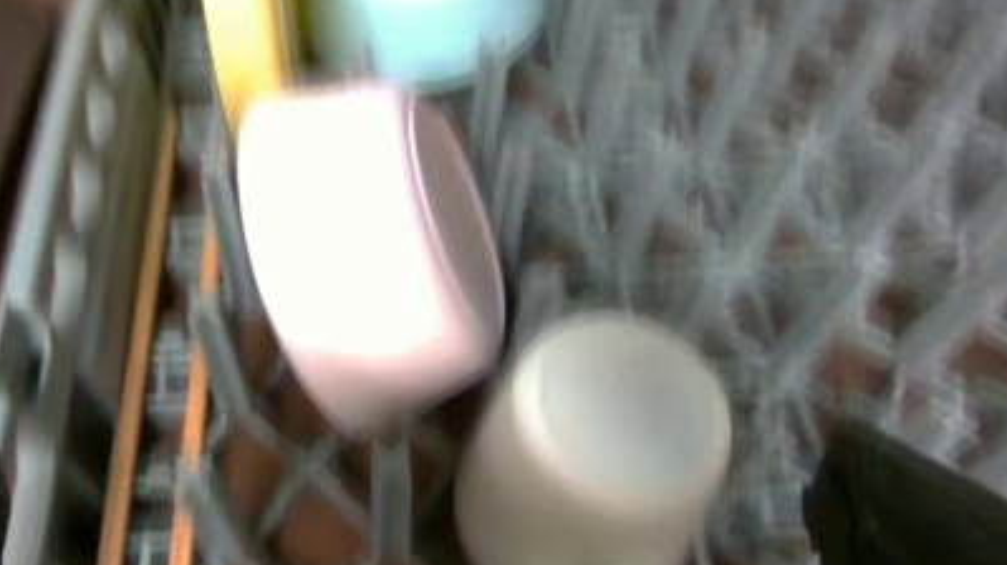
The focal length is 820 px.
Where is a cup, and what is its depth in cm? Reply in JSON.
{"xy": [599, 467], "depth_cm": 20.2}
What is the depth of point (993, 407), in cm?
31.1
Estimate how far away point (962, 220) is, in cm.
36.5
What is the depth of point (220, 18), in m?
0.254
